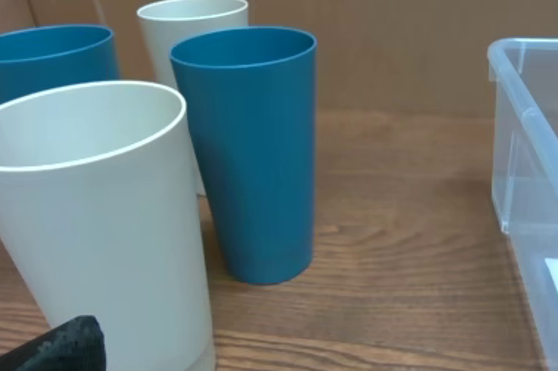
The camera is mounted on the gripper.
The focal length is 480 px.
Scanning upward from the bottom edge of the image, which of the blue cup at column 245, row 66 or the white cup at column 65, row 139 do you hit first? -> the white cup
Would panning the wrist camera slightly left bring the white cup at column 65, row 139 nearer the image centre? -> yes
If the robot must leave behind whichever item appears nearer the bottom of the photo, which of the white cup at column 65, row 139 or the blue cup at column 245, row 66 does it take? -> the blue cup
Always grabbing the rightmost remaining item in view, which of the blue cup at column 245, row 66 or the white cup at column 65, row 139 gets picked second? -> the white cup
